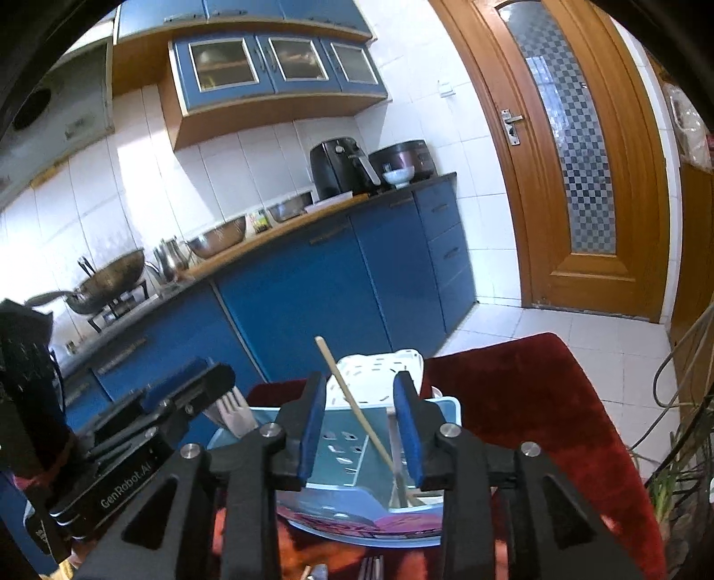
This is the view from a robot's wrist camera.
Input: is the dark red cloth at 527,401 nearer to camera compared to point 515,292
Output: Yes
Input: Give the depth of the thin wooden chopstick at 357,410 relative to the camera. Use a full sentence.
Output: Looking through the camera, the thin wooden chopstick at 357,410 is about 17.8 centimetres away.
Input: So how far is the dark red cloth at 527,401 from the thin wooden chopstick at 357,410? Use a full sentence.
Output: The 3D distance between the dark red cloth at 527,401 and the thin wooden chopstick at 357,410 comes to 23.3 centimetres.
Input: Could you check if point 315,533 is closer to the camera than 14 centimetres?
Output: No
